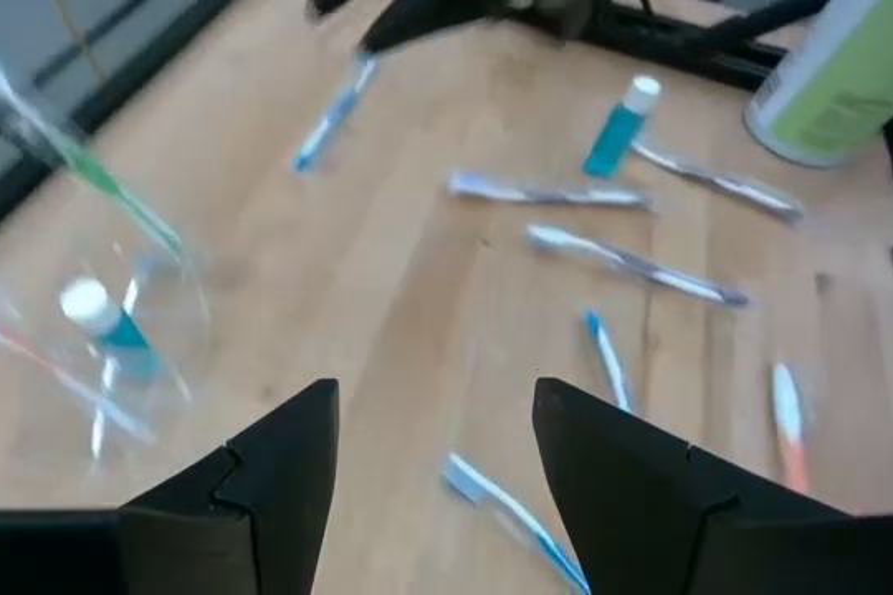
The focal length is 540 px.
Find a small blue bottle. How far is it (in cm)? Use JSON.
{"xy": [629, 114], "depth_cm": 44.2}
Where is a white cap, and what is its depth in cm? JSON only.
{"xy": [91, 311], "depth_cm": 26.7}
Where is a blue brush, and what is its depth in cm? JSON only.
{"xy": [467, 480], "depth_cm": 33.3}
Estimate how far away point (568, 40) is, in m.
0.604
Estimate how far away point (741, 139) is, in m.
0.542
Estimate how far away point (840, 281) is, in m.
0.452
